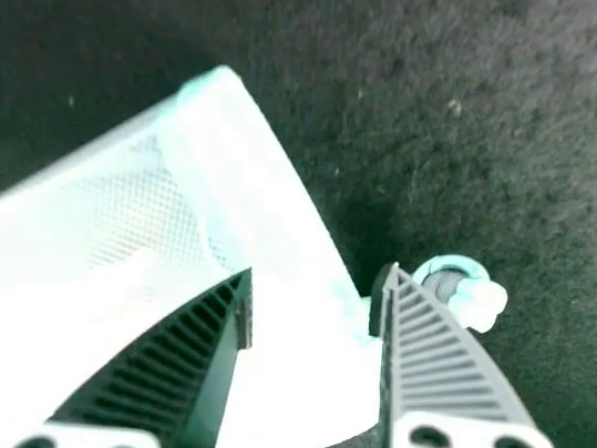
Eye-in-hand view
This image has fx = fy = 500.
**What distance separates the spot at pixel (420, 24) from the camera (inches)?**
5.2 in

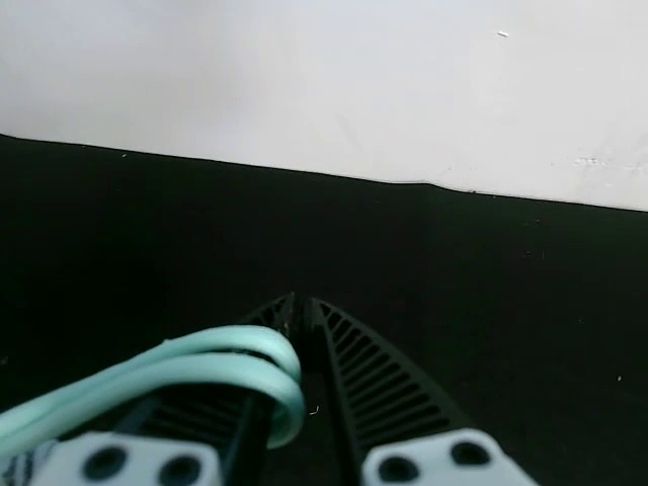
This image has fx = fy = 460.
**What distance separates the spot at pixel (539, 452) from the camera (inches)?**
12.8 in

